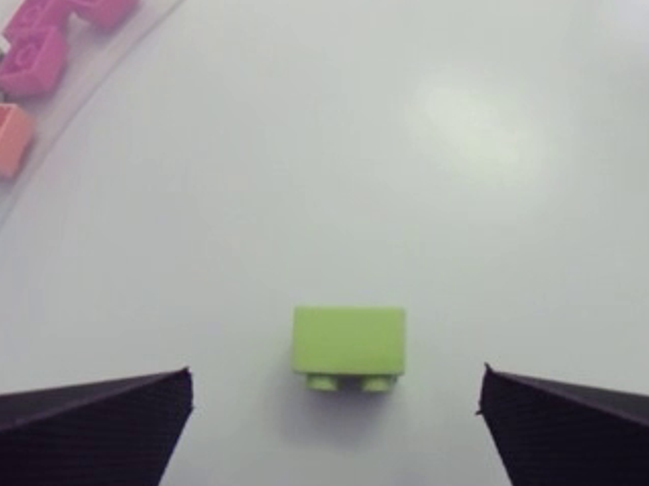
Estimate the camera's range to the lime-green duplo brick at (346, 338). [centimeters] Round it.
13
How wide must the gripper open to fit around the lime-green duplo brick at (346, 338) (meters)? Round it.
0.02
